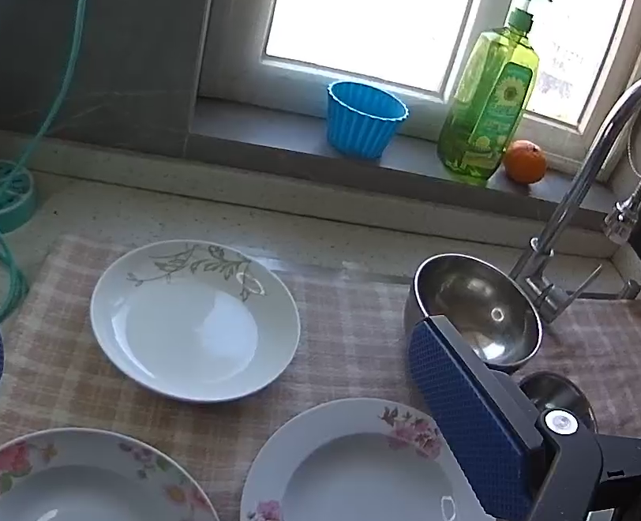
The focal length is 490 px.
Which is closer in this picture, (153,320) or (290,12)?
(153,320)

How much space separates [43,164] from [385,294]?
457 mm

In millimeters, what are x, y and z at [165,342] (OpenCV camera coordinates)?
(-130, 73, 401)

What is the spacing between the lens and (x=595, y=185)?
32.44 inches

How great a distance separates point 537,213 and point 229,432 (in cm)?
58.3

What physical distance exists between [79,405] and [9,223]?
254mm

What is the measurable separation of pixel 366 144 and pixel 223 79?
0.222 m

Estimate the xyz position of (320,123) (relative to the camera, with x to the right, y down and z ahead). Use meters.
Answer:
(0.002, -0.194, 0.675)

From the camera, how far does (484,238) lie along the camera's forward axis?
722 mm

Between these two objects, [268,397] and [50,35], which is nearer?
[268,397]

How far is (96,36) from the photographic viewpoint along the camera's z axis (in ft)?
1.499

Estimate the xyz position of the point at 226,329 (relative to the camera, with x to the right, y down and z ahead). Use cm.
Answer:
(-8.3, 6.4, 43.3)

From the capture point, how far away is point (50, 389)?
12.97 inches

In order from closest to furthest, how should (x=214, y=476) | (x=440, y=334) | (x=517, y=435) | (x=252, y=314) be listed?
1. (x=517, y=435)
2. (x=440, y=334)
3. (x=214, y=476)
4. (x=252, y=314)

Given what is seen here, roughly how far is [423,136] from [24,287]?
601 mm

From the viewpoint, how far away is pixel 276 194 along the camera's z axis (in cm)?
62.2

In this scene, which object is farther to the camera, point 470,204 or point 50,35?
point 470,204

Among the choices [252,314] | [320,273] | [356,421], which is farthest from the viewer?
[320,273]

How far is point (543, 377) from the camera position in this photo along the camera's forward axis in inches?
16.62

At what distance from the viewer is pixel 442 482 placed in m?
0.361

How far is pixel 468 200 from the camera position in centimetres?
68.6

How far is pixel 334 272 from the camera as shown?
0.581m

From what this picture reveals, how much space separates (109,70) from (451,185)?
0.475 metres
